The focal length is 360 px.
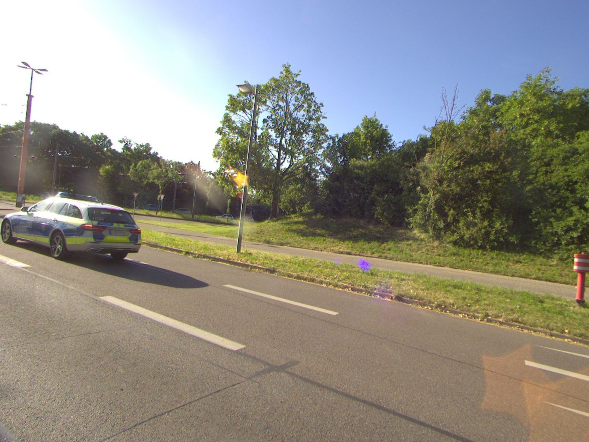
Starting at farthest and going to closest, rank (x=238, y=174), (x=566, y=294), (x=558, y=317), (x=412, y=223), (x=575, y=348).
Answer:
(x=238, y=174), (x=412, y=223), (x=566, y=294), (x=558, y=317), (x=575, y=348)

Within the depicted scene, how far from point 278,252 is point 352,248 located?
14.8 feet

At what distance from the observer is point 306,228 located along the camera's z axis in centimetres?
2345

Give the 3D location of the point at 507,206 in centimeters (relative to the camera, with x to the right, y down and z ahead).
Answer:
(1001, -66, 1731)

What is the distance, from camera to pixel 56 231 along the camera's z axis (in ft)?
29.5

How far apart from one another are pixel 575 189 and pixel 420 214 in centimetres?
646

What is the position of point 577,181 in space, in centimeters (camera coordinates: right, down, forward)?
(1191, -161, 1561)

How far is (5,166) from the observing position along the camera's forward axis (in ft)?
215

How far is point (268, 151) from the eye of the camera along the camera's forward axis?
25.2 m

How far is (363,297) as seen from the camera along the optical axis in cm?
922

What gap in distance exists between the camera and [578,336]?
7193 mm

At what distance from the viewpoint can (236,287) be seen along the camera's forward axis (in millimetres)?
8549

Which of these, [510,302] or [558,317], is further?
[510,302]

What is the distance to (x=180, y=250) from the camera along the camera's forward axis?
45.9 ft

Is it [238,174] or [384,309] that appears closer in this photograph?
[384,309]

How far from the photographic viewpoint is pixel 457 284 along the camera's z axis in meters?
10.3

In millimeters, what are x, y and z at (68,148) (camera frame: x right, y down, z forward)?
(-43332, -13210, 69100)

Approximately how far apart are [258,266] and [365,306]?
4763 mm

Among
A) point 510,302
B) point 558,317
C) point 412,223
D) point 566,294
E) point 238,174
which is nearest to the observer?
point 558,317

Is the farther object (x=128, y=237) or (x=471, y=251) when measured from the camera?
(x=471, y=251)

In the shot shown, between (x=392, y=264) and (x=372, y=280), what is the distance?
4.80m

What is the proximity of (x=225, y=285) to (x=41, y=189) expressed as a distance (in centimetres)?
7512

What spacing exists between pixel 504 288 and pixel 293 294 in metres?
6.22
